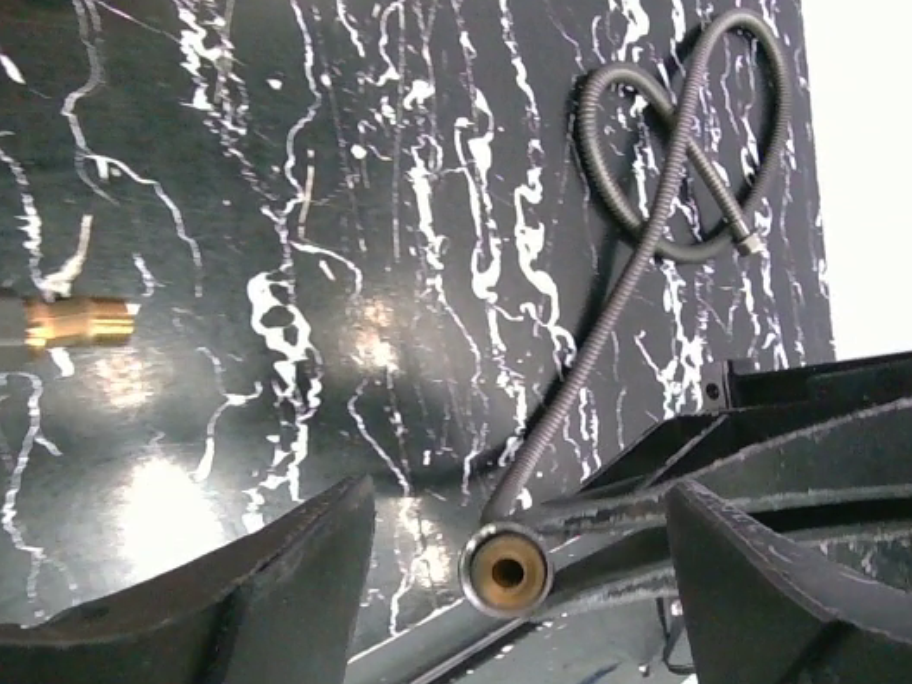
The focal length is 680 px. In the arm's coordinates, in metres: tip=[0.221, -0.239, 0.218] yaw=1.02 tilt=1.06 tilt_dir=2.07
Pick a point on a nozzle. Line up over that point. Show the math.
Nozzle: pixel (508, 572)
Spot straight below the gripper: (219, 437)
Error right in the picture ~ 0.008 m
Error up in the picture ~ -0.023 m
Picture right, in the arm's axes = (cos(yaw), sin(yaw)) = (cos(1.02), sin(1.02)) = (0.523, 0.852)
Picture up, in the arm's axes = (-sin(yaw), cos(yaw)) = (-0.852, 0.523)
Move = error right * picture right + error up * picture up = 0.008 * (0.523, 0.852) + (-0.023) * (-0.852, 0.523) = (0.024, -0.005) m
New position = tip + move = (0.221, -0.239) + (0.024, -0.005) = (0.245, -0.244) m
Length of the move = sqrt(0.024**2 + (-0.005)**2) = 0.025 m
Already lined up (within 0.02 m)? 0.025 >= 0.02, so no
